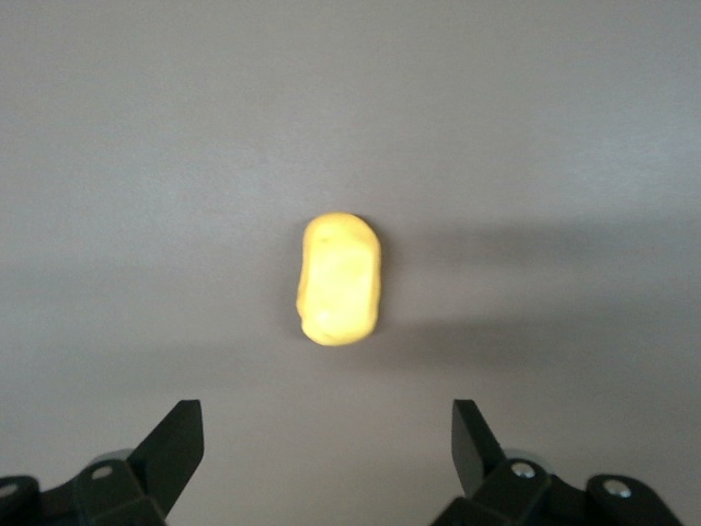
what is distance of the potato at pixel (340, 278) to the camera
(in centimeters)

27.6

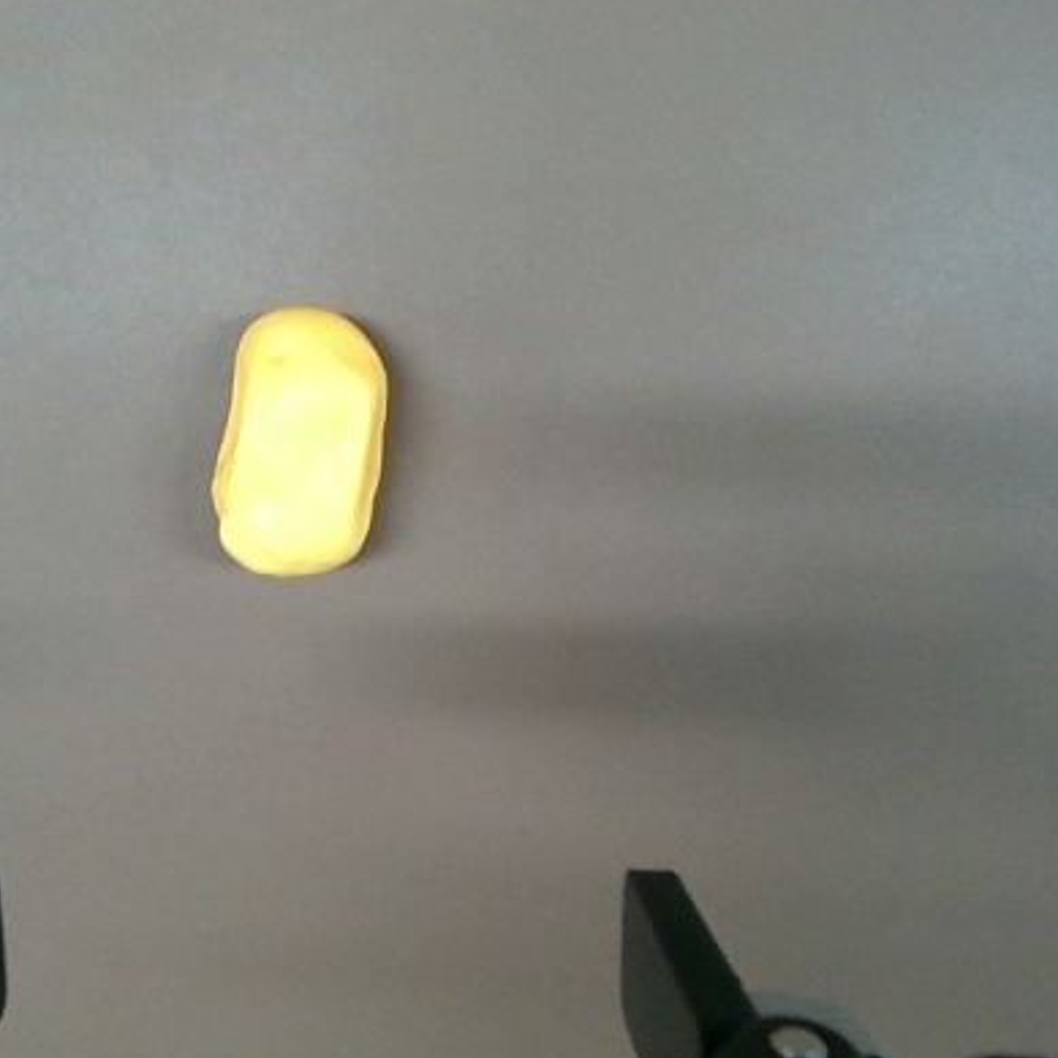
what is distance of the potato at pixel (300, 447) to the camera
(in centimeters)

34.2

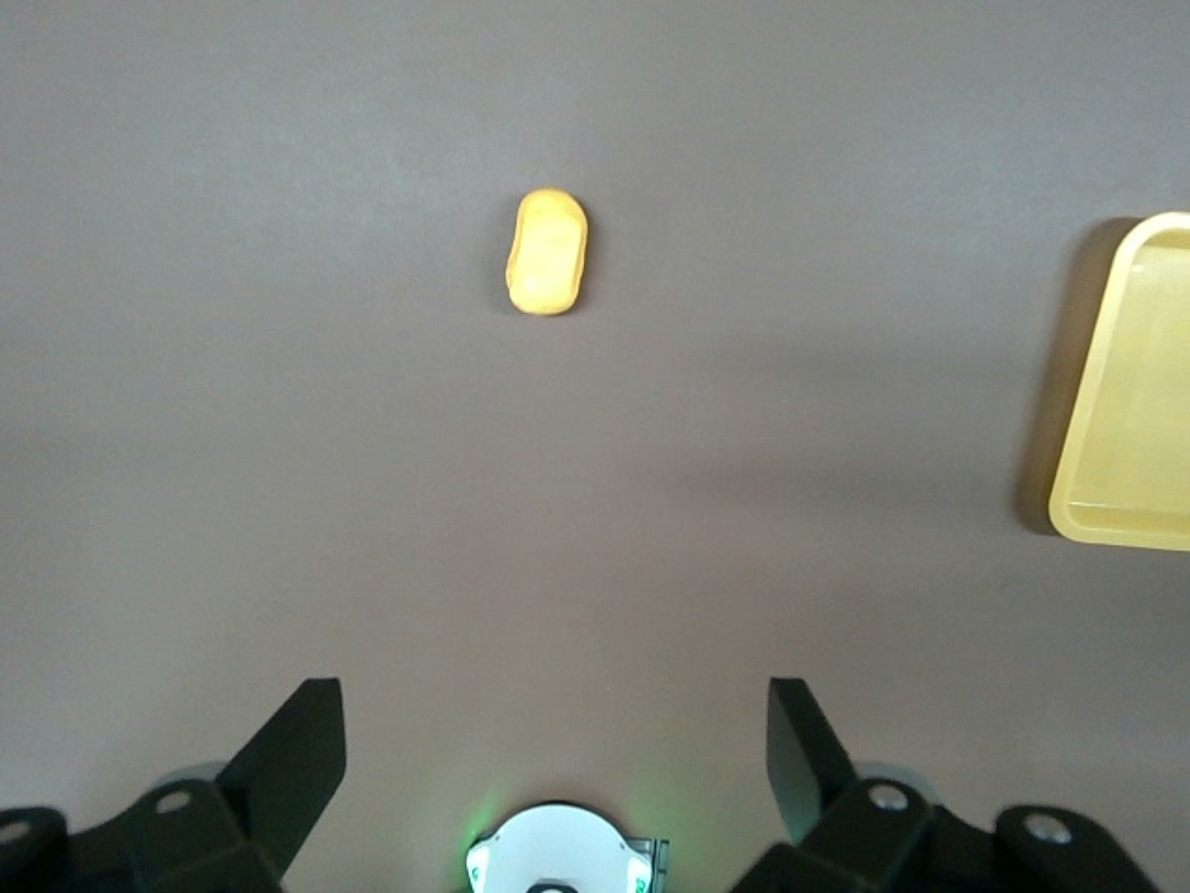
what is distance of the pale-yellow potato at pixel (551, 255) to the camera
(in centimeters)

53.3

